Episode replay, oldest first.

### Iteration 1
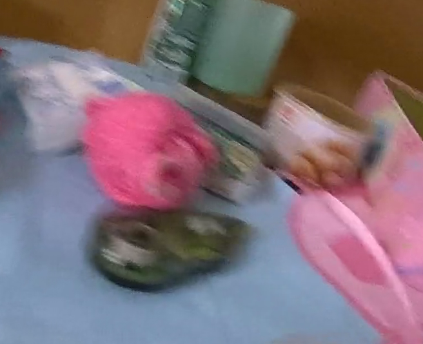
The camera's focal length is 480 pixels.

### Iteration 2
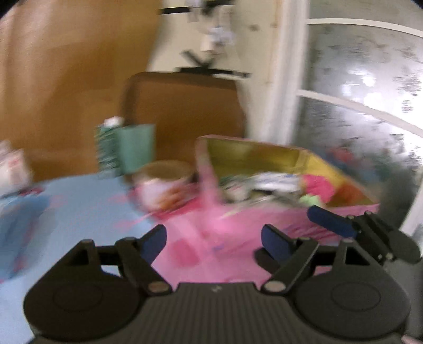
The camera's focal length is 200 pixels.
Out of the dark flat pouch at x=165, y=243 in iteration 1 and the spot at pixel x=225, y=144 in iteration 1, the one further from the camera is the spot at pixel x=225, y=144 in iteration 1.
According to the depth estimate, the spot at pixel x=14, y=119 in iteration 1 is 29.3 cm from the camera.
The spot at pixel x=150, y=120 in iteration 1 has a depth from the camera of 23.8 cm.
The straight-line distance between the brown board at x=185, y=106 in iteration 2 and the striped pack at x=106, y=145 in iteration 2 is 22.3 cm.
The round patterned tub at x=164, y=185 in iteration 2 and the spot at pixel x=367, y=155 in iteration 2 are 51.1 cm apart.
